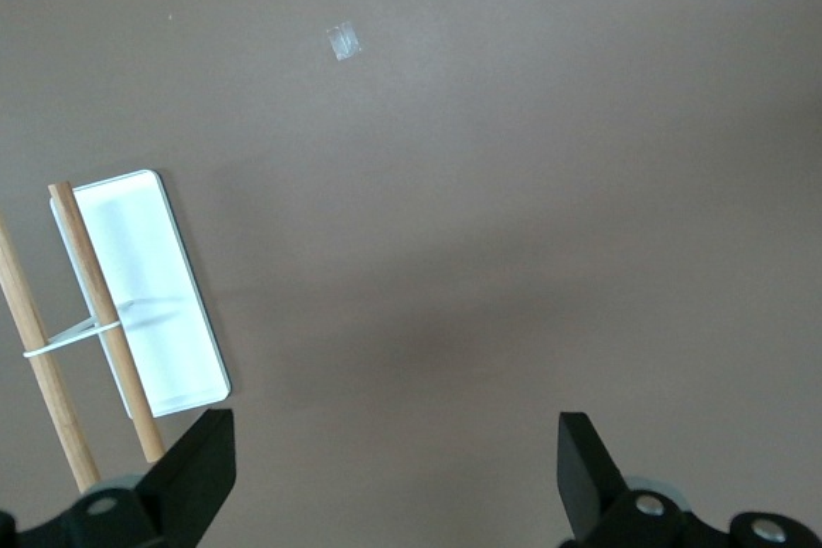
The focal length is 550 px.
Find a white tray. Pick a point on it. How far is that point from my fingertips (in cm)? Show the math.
Where the fingertips would meet: pixel (398, 421), depth ≈ 16.4 cm
White tray: pixel (125, 208), depth ≈ 52.7 cm
Forward = object depth − fingertip depth = 52.7 − 16.4 = 36.3 cm
Right of the fingertips ≈ -28.7 cm
Down from the fingertips ≈ -6.7 cm
Straight-line distance = √(forward² + right² + down²) = √(36.3² + (-28.7)² + (-6.7)²) = 46.8 cm
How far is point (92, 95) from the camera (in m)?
0.514
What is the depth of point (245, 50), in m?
0.510
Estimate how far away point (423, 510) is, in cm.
57.7
